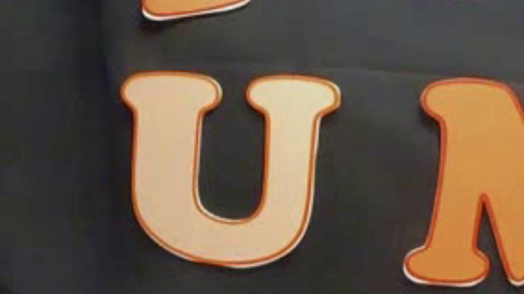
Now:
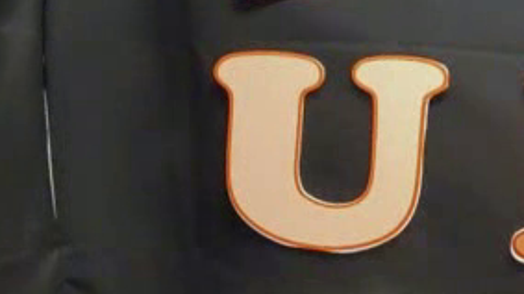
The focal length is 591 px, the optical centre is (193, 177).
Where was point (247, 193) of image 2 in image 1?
[150, 208]
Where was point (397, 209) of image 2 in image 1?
[289, 227]
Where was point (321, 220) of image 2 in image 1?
[217, 236]
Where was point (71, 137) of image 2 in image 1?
out of view
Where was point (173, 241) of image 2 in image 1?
[90, 252]
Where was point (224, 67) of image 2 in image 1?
[131, 87]
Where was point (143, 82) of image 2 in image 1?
[60, 99]
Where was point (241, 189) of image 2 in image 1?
[145, 204]
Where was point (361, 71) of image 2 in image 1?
[256, 91]
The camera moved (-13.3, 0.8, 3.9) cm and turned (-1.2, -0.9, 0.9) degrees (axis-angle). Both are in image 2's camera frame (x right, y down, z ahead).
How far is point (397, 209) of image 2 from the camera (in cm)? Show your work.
Match in image 1: (289, 227)
Lens distortion: too large to triangulate
Depth ≈ 78.9 cm
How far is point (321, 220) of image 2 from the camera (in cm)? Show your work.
Match in image 1: (217, 236)
Lens distortion: too large to triangulate
Depth ≈ 83.0 cm
